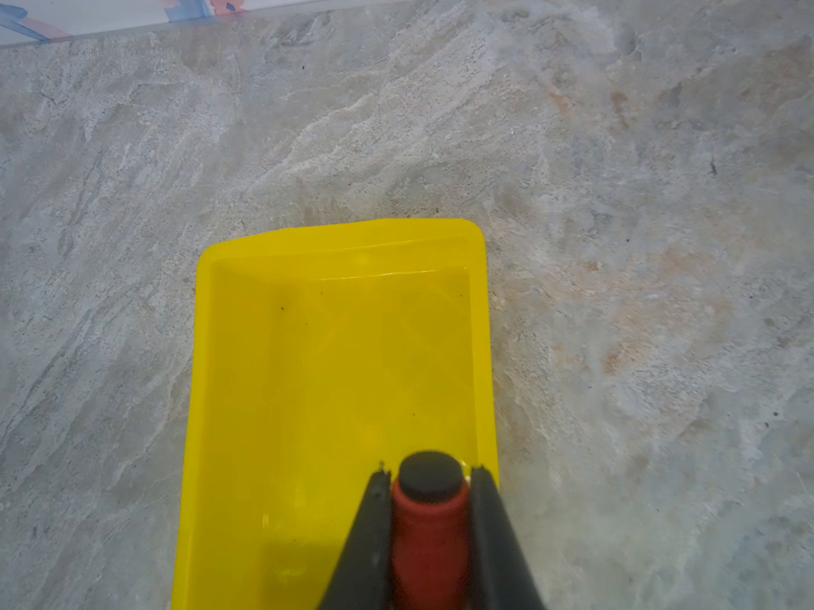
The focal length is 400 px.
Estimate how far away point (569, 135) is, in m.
0.30
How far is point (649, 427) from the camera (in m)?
0.25
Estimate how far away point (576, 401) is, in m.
0.26
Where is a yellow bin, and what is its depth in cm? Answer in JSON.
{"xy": [342, 376], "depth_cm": 29.5}
